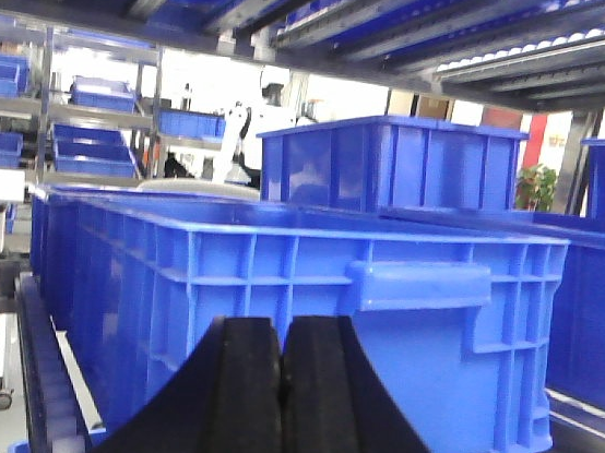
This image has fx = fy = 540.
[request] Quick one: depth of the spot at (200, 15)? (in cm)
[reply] 98.7
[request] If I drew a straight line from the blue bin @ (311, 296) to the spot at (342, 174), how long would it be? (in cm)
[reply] 66.3
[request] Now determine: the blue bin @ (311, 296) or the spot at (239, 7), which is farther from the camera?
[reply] spot at (239, 7)
